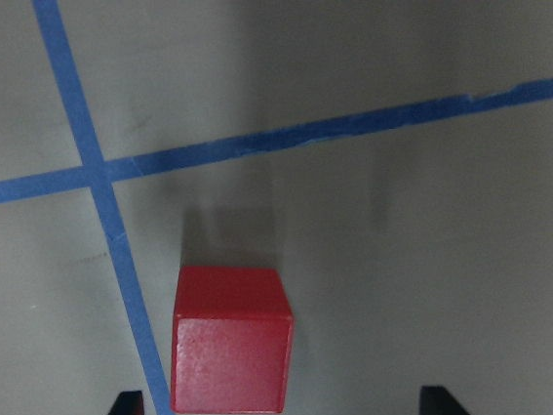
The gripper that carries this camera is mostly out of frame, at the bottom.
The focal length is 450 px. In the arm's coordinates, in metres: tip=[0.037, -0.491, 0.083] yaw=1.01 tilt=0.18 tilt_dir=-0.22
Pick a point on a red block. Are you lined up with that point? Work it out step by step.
Red block: at (232, 342)
Where the gripper would land: (268, 352)
Error right in the picture ~ -0.015 m
Error up in the picture ~ 0.005 m
Picture right, in the arm's axes = (cos(yaw), sin(yaw)) = (cos(1.01), sin(1.01)) = (0.532, 0.847)
Picture up, in the arm's axes = (-sin(yaw), cos(yaw)) = (-0.847, 0.532)
Move = error right * picture right + error up * picture up = -0.015 * (0.532, 0.847) + 0.005 * (-0.847, 0.532) = (-0.012, -0.010) m
New position = tip + move = (0.037, -0.491) + (-0.012, -0.010) = (0.025, -0.501) m
Distance to move = sqrt((-0.012)**2 + (-0.010)**2) = 0.016 m
Lined up (within 0.02 m)? 0.016 < 0.02, so yes
